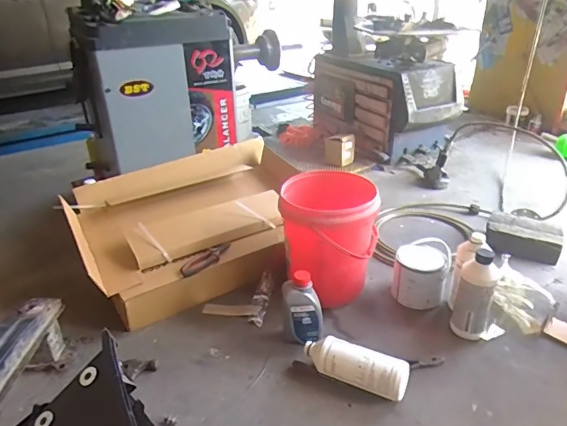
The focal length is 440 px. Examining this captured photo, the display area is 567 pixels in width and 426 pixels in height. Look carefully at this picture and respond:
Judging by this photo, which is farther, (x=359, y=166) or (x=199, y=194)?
(x=359, y=166)

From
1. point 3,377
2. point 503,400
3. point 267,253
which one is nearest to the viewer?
point 3,377

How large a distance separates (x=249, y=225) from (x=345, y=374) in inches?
21.94

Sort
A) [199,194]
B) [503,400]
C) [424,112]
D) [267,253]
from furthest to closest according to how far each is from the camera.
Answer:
1. [424,112]
2. [199,194]
3. [267,253]
4. [503,400]

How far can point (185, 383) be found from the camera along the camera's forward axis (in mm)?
1020

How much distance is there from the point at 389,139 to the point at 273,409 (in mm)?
1513

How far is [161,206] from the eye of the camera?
1443 millimetres

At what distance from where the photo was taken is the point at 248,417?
94.6 centimetres

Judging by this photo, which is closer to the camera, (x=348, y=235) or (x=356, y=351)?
(x=356, y=351)

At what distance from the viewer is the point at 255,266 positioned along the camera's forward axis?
4.279 feet

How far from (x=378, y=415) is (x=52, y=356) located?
775 millimetres

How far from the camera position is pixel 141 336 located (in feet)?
3.699

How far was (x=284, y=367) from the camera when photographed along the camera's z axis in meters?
1.079

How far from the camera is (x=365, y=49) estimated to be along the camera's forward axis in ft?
8.278

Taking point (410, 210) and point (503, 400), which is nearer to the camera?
point (503, 400)

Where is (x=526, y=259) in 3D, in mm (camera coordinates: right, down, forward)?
(806, 156, 1449)

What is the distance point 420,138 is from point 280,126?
0.798 meters

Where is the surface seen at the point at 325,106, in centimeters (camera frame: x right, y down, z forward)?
(23.9, -60.4, 246.6)

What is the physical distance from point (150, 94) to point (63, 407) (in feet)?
4.008

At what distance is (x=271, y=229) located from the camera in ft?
4.580

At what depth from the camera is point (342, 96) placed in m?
2.280

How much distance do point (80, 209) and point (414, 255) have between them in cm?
97.7

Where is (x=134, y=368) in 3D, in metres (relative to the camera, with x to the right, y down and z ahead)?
(-0.356, 0.371, 1.041)
